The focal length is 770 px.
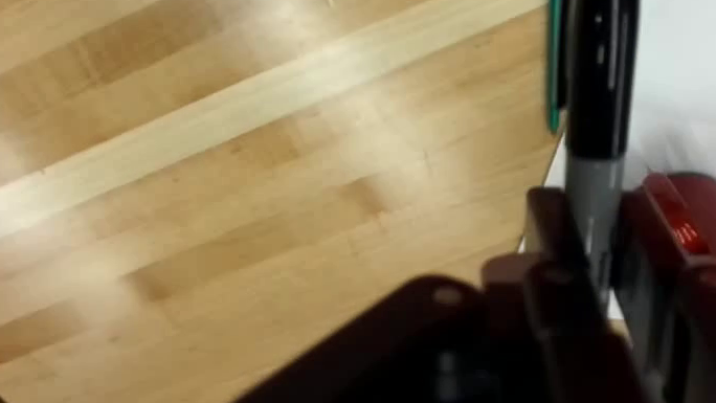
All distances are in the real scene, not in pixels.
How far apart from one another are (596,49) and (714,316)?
5.7 cm

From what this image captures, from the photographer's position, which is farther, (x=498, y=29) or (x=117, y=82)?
(x=117, y=82)

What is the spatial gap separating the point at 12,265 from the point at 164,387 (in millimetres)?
128

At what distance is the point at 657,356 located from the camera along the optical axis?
0.433ft

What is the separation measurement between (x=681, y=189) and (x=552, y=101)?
0.09m

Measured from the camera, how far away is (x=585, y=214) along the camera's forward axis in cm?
15.5

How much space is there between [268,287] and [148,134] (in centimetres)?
12.1

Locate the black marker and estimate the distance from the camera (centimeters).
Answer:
(606, 29), 14.1 centimeters

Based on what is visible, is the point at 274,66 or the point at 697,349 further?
the point at 274,66

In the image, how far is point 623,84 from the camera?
145 millimetres

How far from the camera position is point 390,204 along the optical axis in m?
0.44

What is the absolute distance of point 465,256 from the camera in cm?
46.1

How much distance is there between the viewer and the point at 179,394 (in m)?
0.54

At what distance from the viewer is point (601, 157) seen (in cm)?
15.1

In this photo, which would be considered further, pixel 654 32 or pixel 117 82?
pixel 117 82

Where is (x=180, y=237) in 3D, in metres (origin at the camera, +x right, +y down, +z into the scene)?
(-0.100, 0.020, 0.458)

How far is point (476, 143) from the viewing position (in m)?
0.41

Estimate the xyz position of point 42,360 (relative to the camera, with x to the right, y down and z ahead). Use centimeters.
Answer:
(-19.5, 9.9, 51.8)
